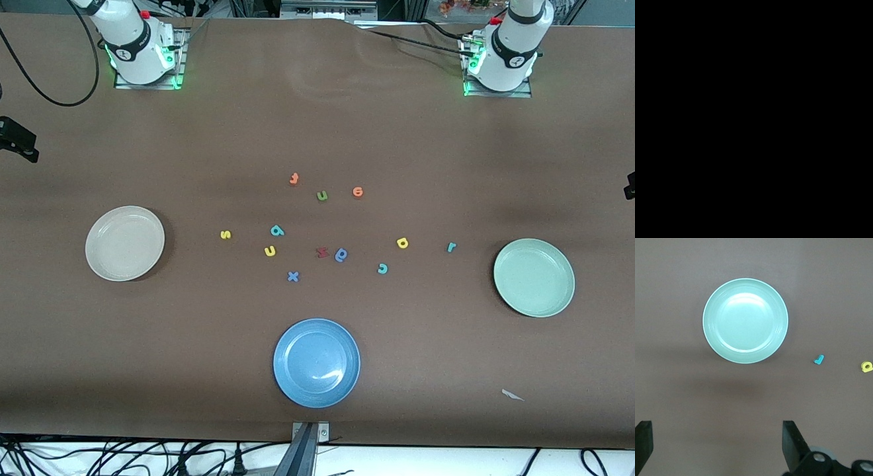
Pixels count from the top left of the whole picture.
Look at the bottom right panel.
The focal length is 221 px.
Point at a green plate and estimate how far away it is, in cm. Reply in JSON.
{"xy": [745, 321], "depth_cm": 52.8}
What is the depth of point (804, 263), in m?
0.514
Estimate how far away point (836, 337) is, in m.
0.539
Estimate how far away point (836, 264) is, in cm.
51.4
